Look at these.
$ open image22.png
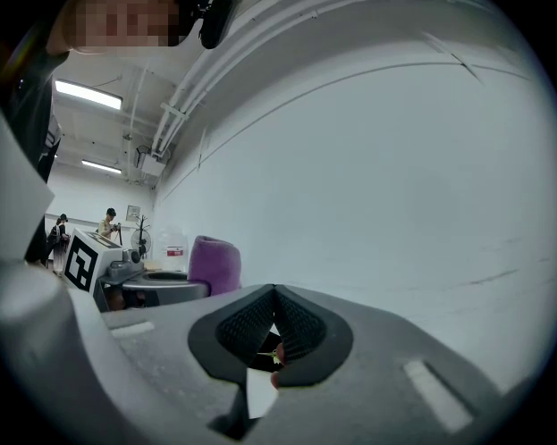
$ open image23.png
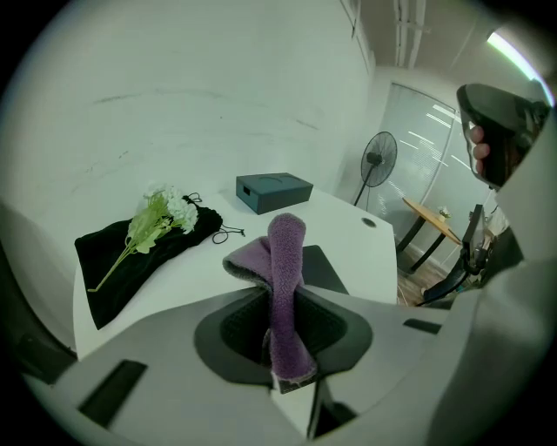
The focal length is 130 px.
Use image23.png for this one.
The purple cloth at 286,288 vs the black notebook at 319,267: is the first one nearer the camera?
yes

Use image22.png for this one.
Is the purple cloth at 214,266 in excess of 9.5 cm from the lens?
yes

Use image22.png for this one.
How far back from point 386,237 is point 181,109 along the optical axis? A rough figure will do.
~71 cm

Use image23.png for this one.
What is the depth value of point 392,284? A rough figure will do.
~23 cm

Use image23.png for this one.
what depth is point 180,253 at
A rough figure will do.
~22 cm

